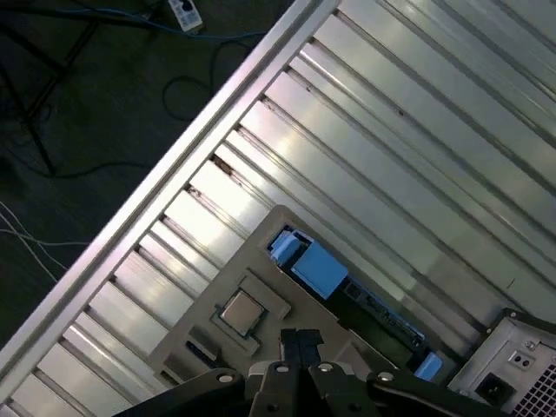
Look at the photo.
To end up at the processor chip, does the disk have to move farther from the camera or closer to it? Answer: Farther
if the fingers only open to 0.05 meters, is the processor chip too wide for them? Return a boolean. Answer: False
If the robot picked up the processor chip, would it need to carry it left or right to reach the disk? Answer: Right
